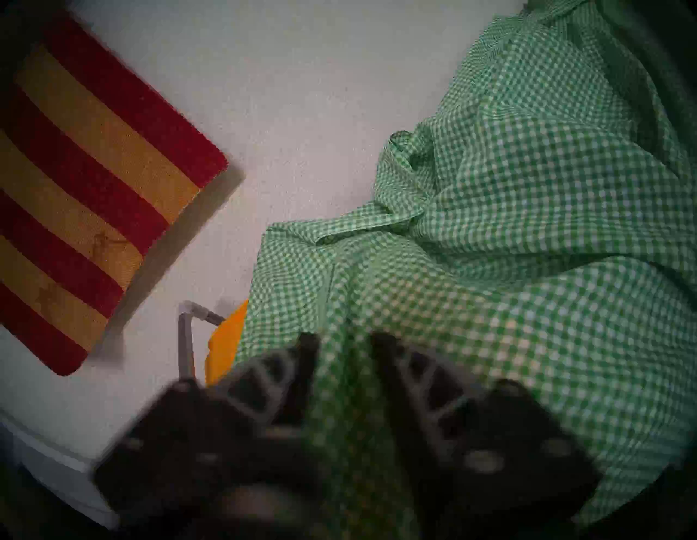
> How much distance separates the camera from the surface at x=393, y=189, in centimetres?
25.1 centimetres.
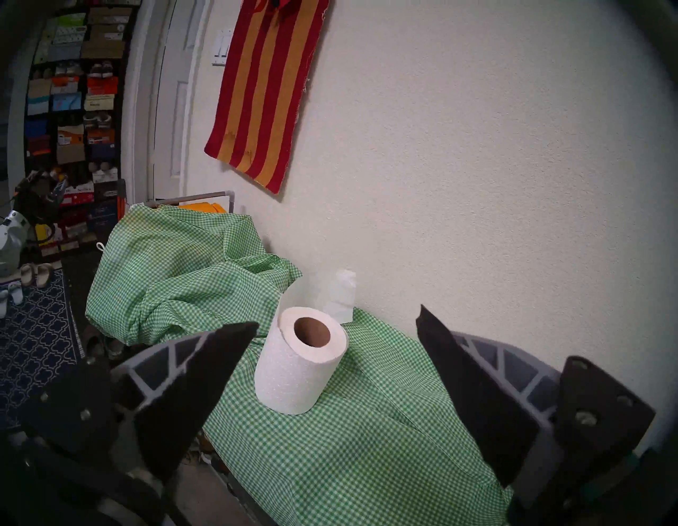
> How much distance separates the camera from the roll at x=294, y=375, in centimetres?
26.8 centimetres.
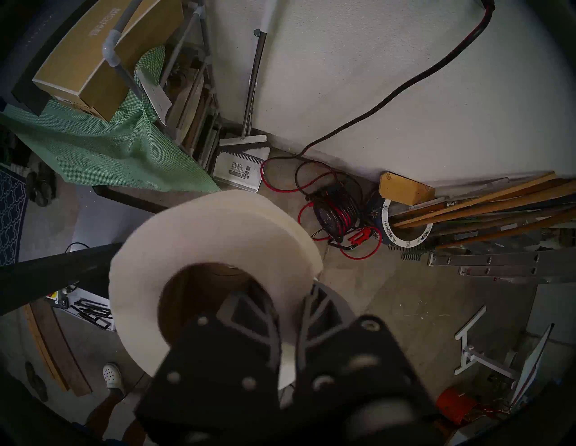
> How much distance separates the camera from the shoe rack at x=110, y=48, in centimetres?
19.9 centimetres.
